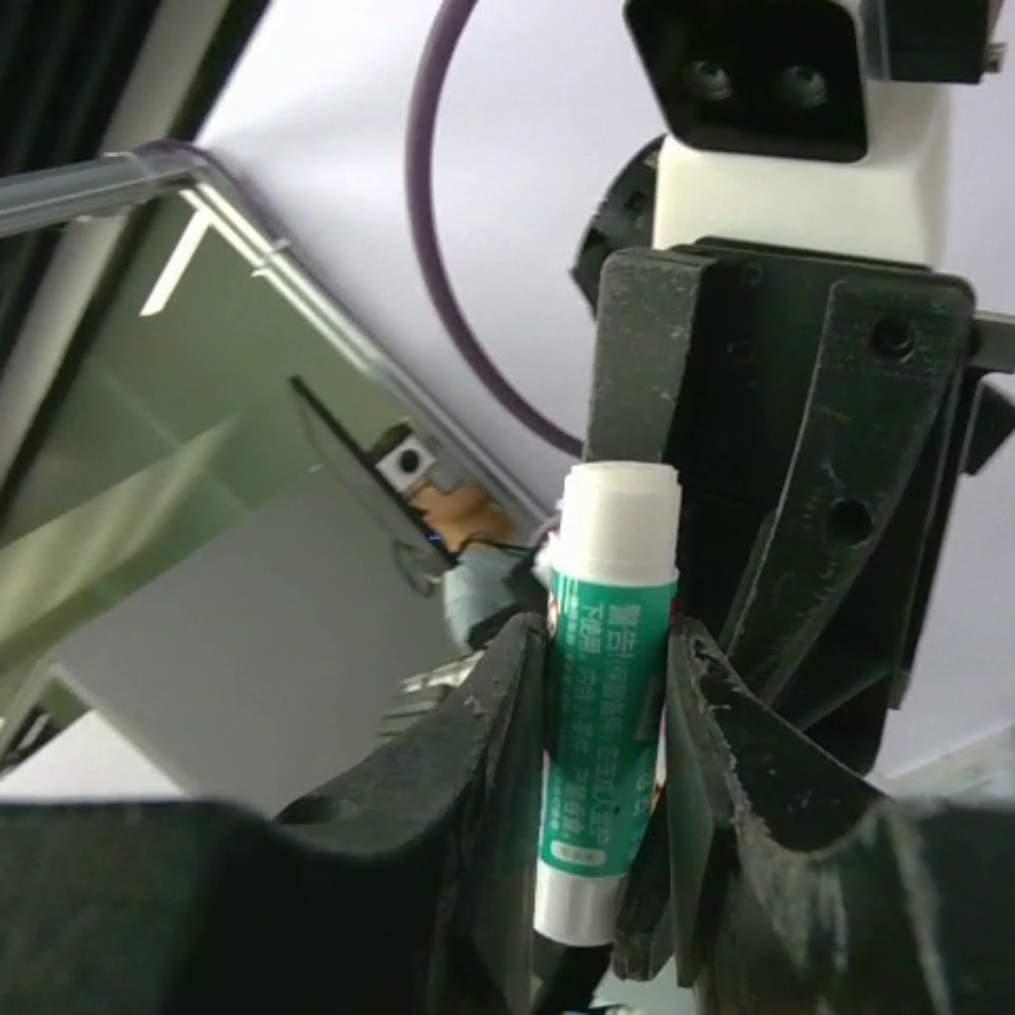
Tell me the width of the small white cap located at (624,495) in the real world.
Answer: 17 millimetres
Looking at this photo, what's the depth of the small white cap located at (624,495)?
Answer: 133 millimetres
